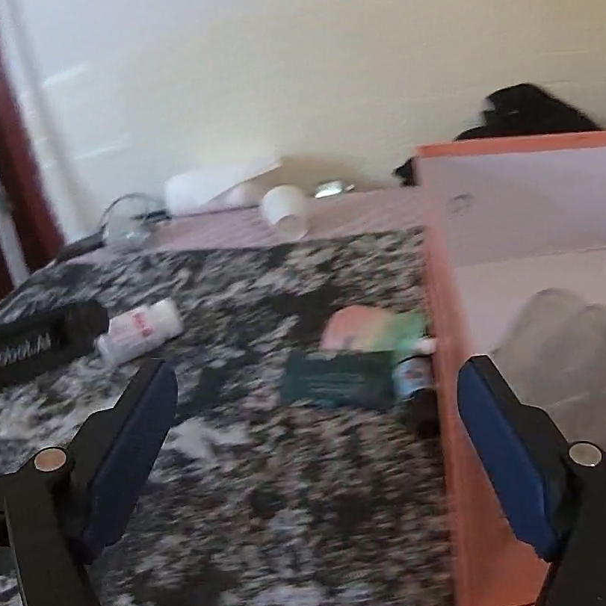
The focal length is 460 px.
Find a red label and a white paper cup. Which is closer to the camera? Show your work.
Red label: at (141, 326), depth ≈ 39.6 cm
White paper cup: at (286, 207), depth ≈ 55.7 cm
Depths: 39.6 < 55.7
Closer: red label
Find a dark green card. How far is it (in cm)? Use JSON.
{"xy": [335, 379], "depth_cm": 33.1}
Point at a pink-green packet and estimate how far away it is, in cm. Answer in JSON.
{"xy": [371, 326], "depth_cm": 37.1}
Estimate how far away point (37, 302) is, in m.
0.548
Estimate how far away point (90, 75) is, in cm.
75.7
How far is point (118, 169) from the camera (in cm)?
83.8
